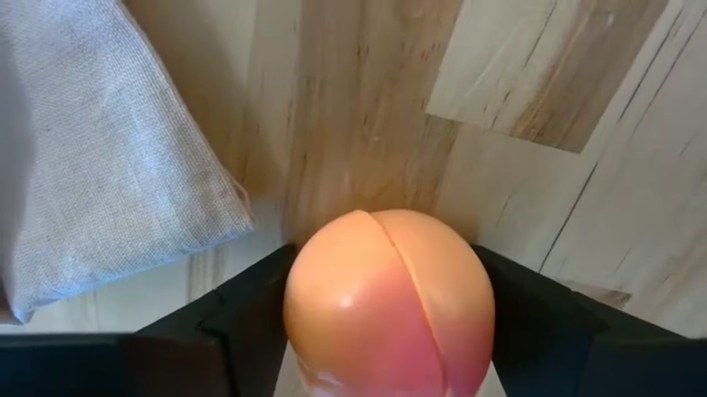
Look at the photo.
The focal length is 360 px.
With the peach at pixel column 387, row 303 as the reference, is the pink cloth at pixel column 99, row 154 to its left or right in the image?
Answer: left
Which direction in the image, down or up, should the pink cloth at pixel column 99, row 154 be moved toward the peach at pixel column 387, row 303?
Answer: down
